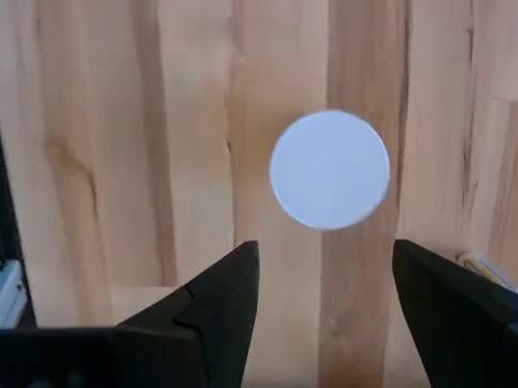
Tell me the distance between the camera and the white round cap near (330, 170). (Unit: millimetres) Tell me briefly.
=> 129mm from the camera.
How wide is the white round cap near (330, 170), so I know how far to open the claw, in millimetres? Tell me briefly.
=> The white round cap near (330, 170): about 44mm.
